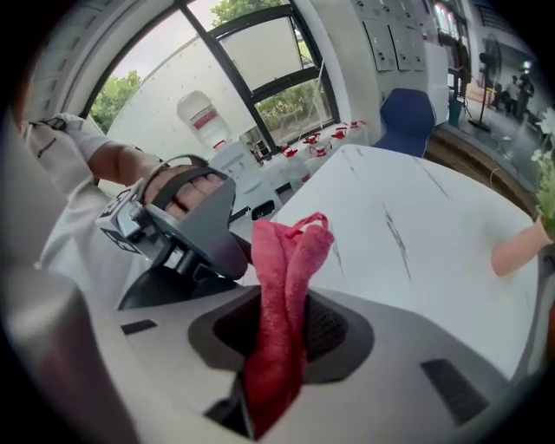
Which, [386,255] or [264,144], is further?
[264,144]

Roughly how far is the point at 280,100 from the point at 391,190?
1.670 m

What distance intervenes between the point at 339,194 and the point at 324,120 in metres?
1.800

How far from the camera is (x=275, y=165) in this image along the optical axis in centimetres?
120.5

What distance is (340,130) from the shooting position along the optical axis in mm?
1013

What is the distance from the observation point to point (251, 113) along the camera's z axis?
1160 mm

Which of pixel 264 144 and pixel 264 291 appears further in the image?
pixel 264 144

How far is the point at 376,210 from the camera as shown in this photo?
0.241 metres

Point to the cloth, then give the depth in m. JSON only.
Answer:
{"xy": [282, 303], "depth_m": 0.085}

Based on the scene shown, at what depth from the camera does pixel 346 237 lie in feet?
0.790

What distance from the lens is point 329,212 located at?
289mm

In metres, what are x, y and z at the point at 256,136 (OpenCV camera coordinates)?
(-0.314, -0.996, 1.381)

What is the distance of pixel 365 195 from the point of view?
0.272 meters

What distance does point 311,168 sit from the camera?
1032 mm

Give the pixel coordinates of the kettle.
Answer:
[165, 285]

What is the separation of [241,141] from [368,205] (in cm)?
101.2

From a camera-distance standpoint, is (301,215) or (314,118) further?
(314,118)

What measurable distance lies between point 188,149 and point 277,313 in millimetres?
1811

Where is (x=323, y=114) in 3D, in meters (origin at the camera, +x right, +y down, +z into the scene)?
(0.533, -1.405, 1.421)
